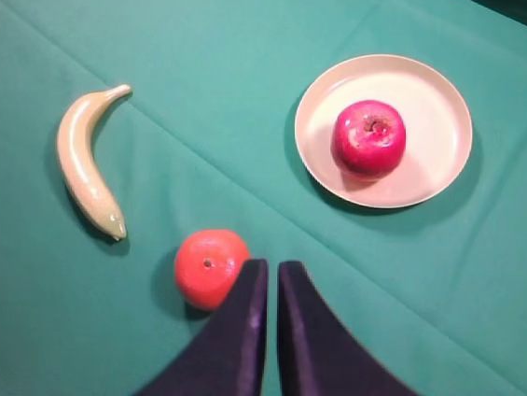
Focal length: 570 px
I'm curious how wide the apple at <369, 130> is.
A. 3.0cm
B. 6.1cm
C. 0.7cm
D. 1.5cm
B

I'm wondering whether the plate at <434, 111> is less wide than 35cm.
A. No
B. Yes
B

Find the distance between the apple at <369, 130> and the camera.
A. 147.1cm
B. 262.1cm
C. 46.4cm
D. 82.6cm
C

